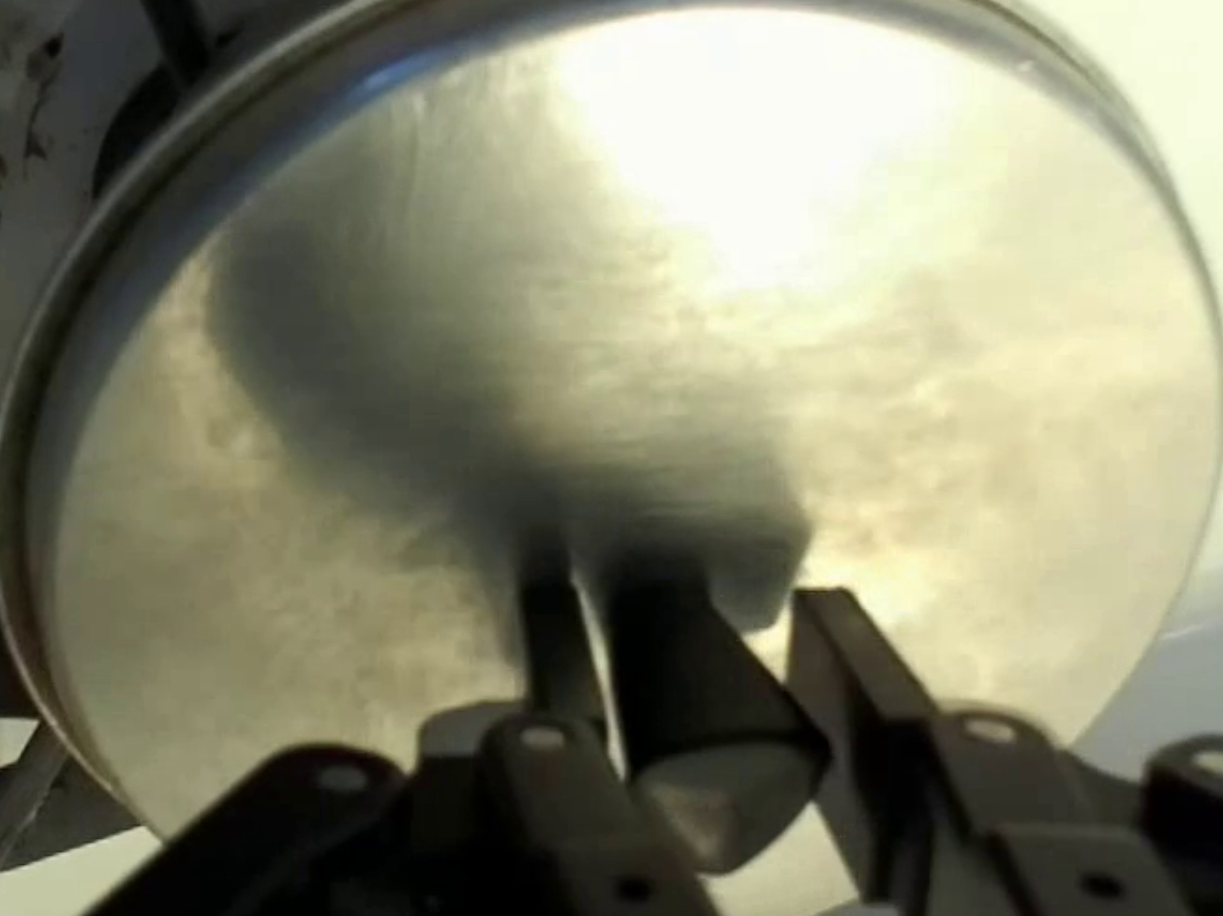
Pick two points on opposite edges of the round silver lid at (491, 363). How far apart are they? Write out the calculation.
Physical span ~ 13.8 cm
Opposite edges: (0, 416), (1207, 287)
Apparent span = sqrt((1207 - 0)**2 + (416 - 287)**2) = 1214 px
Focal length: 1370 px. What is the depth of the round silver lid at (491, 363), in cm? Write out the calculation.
Distance = focal length * physical span / apparent span = 1370 * 13.8 / 1214 = 15.6 cm
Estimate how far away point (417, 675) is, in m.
0.173
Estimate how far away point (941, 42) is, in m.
0.139
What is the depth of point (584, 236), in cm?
14.5
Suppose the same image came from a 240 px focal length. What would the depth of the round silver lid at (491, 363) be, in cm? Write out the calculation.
Distance = focal length * physical span / apparent span = 240 * 13.8 / 1214 = 2.7 cm
